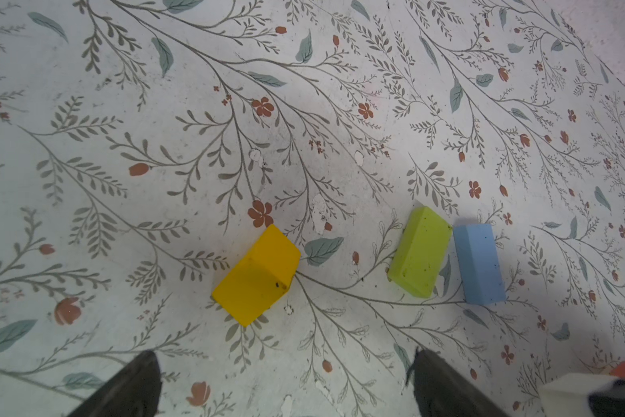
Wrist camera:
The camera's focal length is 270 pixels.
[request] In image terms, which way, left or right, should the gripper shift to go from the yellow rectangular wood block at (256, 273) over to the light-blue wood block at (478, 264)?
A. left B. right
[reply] B
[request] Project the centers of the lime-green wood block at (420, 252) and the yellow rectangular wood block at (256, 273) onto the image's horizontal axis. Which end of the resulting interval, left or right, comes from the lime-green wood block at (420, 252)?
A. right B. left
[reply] A
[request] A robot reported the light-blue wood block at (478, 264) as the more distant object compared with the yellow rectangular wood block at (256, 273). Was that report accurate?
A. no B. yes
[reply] B
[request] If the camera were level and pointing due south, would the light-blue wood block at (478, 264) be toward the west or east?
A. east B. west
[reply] B
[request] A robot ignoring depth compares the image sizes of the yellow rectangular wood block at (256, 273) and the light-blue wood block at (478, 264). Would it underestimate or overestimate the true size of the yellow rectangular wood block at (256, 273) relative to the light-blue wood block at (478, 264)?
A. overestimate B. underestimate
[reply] A
